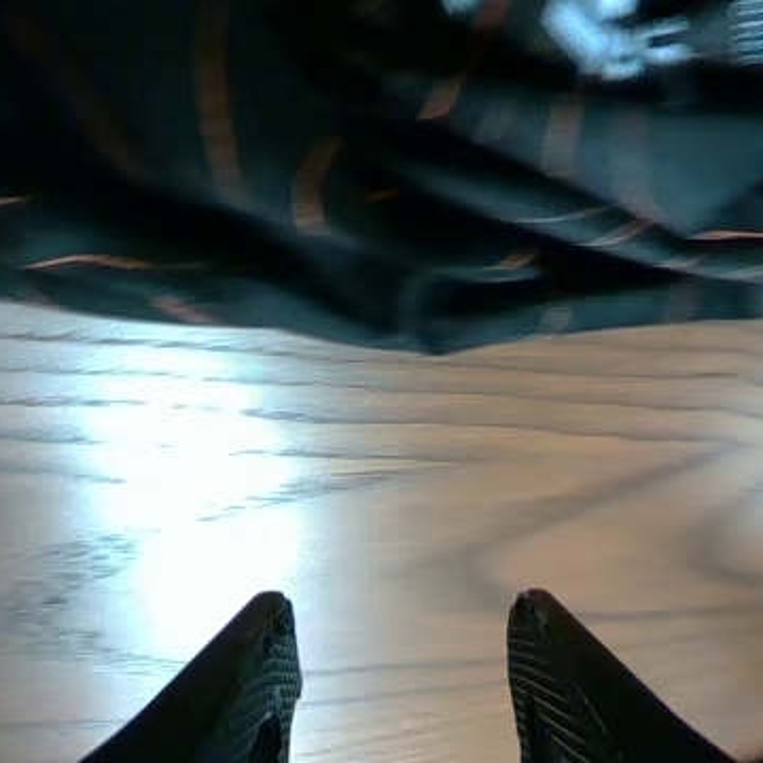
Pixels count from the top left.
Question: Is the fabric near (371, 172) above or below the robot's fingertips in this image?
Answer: above

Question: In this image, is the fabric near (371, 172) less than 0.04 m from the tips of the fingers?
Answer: no

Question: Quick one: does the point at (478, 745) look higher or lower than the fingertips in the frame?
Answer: lower

